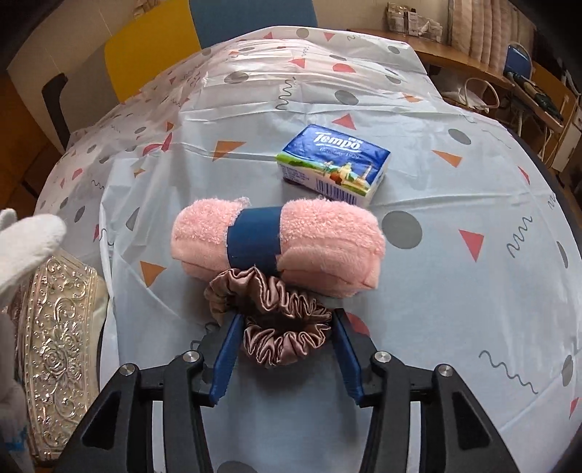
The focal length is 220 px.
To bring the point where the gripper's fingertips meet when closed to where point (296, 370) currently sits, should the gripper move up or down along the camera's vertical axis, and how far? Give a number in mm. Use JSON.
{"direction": "down", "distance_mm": 28}

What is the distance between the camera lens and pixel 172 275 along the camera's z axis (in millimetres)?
155

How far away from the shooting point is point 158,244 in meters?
0.169

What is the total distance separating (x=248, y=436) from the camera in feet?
0.318

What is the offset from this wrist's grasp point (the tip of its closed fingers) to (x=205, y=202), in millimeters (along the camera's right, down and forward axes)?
(-52, -70, 4)

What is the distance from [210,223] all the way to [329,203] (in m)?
0.067

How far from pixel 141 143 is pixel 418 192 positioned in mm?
441

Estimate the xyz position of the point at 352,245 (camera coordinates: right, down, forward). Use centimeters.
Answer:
(3.2, -0.4, 10.3)

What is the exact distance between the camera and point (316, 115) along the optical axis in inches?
8.04

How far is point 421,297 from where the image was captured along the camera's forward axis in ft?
0.387

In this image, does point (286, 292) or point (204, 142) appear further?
point (204, 142)

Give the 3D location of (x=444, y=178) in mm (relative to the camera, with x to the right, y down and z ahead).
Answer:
(140, -67, 152)

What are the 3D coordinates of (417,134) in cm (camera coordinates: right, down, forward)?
(13.8, -12.6, 18.0)

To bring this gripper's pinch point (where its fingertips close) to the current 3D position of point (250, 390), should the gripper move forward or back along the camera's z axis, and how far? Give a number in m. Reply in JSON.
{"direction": "back", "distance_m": 0.018}

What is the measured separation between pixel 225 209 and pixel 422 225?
0.134 metres

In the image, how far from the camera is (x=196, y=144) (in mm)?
191

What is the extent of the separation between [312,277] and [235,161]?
0.137 metres

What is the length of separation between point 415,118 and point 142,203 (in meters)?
0.308

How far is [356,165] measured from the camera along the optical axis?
13.7cm

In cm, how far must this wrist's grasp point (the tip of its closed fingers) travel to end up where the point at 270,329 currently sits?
2.2

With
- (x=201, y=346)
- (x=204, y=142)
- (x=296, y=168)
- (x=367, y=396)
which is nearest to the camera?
(x=367, y=396)

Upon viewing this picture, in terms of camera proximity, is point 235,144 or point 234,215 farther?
point 235,144

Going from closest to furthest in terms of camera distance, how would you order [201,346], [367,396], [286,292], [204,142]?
[367,396] < [201,346] < [286,292] < [204,142]

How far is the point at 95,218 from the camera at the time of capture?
0.216 meters

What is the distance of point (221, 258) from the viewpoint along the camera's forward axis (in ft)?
0.393

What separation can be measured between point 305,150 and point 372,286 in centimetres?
10.6

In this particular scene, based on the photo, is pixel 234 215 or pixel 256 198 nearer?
pixel 234 215
